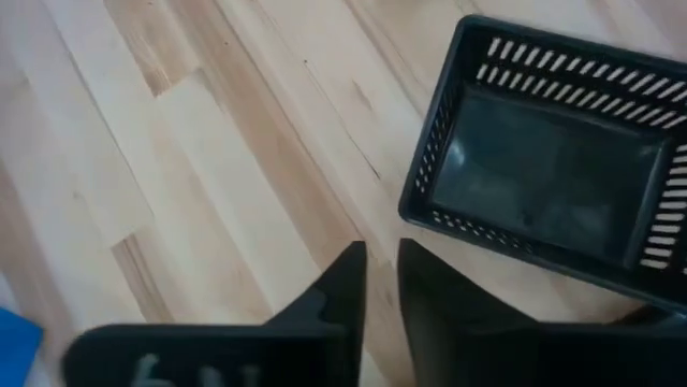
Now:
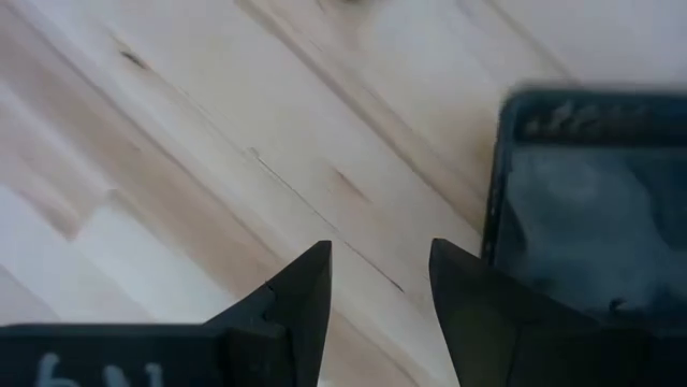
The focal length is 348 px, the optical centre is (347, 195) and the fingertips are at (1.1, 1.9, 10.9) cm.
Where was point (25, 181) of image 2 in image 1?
[141, 48]
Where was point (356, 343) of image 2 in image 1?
[340, 219]
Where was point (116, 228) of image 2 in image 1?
[192, 94]
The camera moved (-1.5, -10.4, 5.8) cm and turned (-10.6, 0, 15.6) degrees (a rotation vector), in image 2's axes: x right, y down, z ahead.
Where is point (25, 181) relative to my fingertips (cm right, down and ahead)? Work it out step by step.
Match in image 1: (141, 48)
Lens distortion: small
With the camera's turn undone = (141, 48) rotated by (10.6, 0, -15.6) degrees = (79, 35)
Shift in y = 35 − 181 = -146 px
Pixels from centre = 35 − 195 = -160 px
Depth = (focal length × move down − pixels from centre × move ahead) / shift = (348 × (-10.4) − (-160) × 5.8) / (-146) = (-3619.2 − (-928)) / (-146) = -2691.2 / (-146) = 18.4 cm
Right of the camera ≈ -17.3 cm
Down from the camera ≈ -0.8 cm
From the fingertips = (right, down, depth) − fingertips = (-17.3, -0.8, 18.4) − (1.1, 1.9, 10.9) = (-18.4, -2.7, 7.5) cm
If I closed now, would that point be between the fingertips? no
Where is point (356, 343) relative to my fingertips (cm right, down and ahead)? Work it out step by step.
Match in image 1: (340, 219)
Lens distortion: small
With the camera's turn undone = (340, 219) rotated by (10.6, 0, -15.6) degrees = (338, 156)
Shift in y = 156 − 343 = -187 px
Pixels from centre = 156 − 195 = -39 px
Depth = (focal length × move down − pixels from centre × move ahead) / shift = (348 × (-10.4) − (-39) × 5.8) / (-187) = (-3619.2 − (-226.2)) / (-187) = -3393 / (-187) = 18.1 cm
Right of the camera = (x − centre x) × depth / focal length = (356 − 347) × 18.1 / 348 = 0.5 cm
Down from the camera = (y − centre y) × depth / focal length = (343 − 195) × 18.1 / 348 = 7.7 cm
From the fingertips = (right, down, depth) − fingertips = (0.5, 7.7, 18.1) − (1.1, 1.9, 10.9) = (-0.6, 5.8, 7.2) cm
If I closed now, would that point be between the fingertips? no
